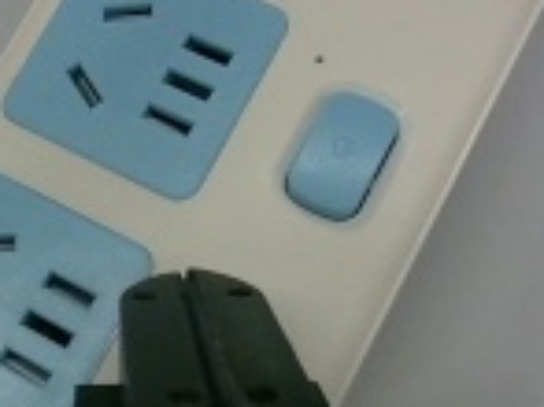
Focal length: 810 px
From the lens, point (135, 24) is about 12.6 cm away.
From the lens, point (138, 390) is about 7.5 cm away.
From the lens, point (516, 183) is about 15.1 cm away.
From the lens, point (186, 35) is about 12.5 cm away.
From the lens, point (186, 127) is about 12.0 cm away.
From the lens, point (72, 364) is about 10.8 cm away.
